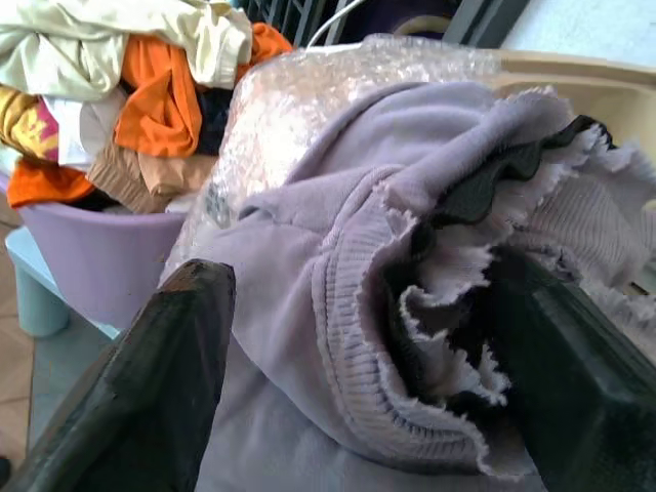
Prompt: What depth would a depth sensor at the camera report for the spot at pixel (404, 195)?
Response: About 3.5 inches from the camera.

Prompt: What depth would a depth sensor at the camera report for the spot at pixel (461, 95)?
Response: About 5.6 inches from the camera.

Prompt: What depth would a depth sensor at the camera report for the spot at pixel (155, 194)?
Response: About 17.3 inches from the camera.

